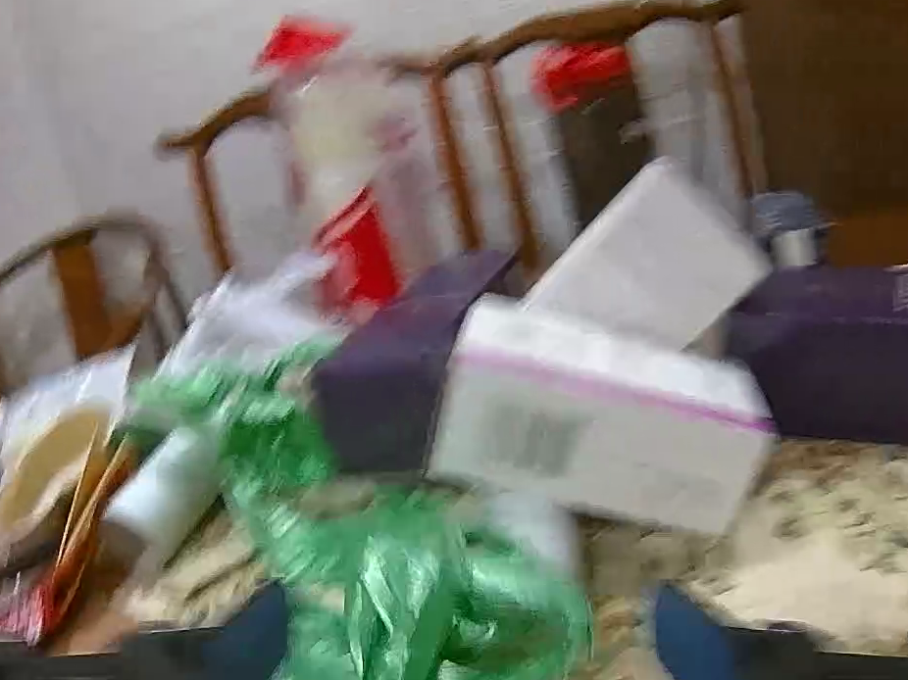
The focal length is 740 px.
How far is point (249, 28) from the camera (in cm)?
122.2
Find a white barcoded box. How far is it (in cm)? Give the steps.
Pixel: (590, 418)
Endpoints: (446, 382), (765, 456)
Size in pixels = √((765 − 446)² + (456 − 382)²) = 327 px
Real size ≈ 11.2 cm
Depth = focal length × real size / size in pixels = 740 × 11.2 / 327 = 25.3 cm
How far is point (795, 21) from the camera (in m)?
1.019
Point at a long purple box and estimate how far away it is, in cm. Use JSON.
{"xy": [852, 352], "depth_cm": 26.1}
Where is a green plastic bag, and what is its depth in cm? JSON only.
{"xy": [428, 635], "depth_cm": 16.0}
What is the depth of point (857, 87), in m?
0.904
